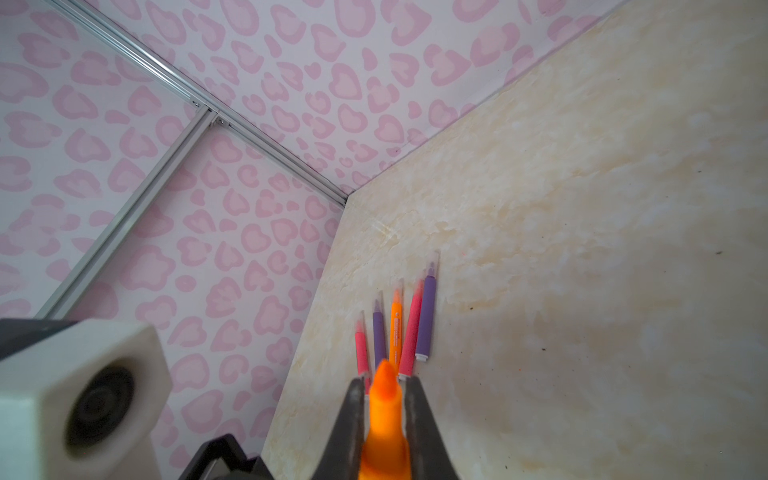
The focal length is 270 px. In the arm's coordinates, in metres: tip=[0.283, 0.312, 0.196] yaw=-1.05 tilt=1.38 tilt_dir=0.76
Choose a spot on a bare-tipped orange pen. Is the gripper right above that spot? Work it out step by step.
Bare-tipped orange pen: at (385, 459)
Spot straight below the gripper: (593, 459)
Offset right in the image ≈ 0.009 m (measured parallel to the ground, though from here the point appears left of the landing spot)
Offset up in the image ≈ -0.018 m
Image right, in the arm's axes = (cos(yaw), sin(yaw)) = (cos(-1.05), sin(-1.05)) = (0.498, -0.867)
Image up, in the arm's axes = (-sin(yaw), cos(yaw)) = (0.867, 0.498)
Move = offset right * image right + offset up * image up = 0.009 * (0.498, -0.867) + (-0.018) * (0.867, 0.498) = (-0.011, -0.017) m
Target = tip + move = (0.283, 0.312) + (-0.011, -0.017) = (0.272, 0.295) m
Length of the move = sqrt((-0.011)^2 + (-0.017)^2) = 0.02025 m
Lined up (within 0.02 m)? 0.02025 >= 0.02, so no
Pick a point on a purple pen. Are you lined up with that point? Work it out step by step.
Purple pen: at (430, 281)
Spot straight below the gripper: (593, 459)
Offset right in the image ≈ -0.097 m
Offset up in the image ≈ 0.191 m
Image right, in the arm's axes = (cos(yaw), sin(yaw)) = (cos(-1.05), sin(-1.05)) = (0.498, -0.867)
Image up, in the arm's axes = (-sin(yaw), cos(yaw)) = (0.867, 0.498)
Move = offset right * image right + offset up * image up = -0.097 * (0.498, -0.867) + 0.191 * (0.867, 0.498) = (0.117, 0.179) m
Target = tip + move = (0.283, 0.312) + (0.117, 0.179) = (0.400, 0.491) m
Length of the move = sqrt(0.117^2 + 0.179^2) = 0.214 m
Lined up (within 0.02 m)? 0.214 >= 0.02, so no
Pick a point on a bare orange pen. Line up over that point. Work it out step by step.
Bare orange pen: at (396, 325)
Spot straight below the gripper: (593, 459)
Offset right in the image ≈ -0.165 m
Offset up in the image ≈ 0.158 m
Image right, in the arm's axes = (cos(yaw), sin(yaw)) = (cos(-1.05), sin(-1.05)) = (0.498, -0.867)
Image up, in the arm's axes = (-sin(yaw), cos(yaw)) = (0.867, 0.498)
Move = offset right * image right + offset up * image up = -0.165 * (0.498, -0.867) + 0.158 * (0.867, 0.498) = (0.055, 0.222) m
Target = tip + move = (0.283, 0.312) + (0.055, 0.222) = (0.338, 0.534) m
Length of the move = sqrt(0.055^2 + 0.222^2) = 0.229 m
Lined up to begin with (within 0.02 m)? 0.229 >= 0.02, so no
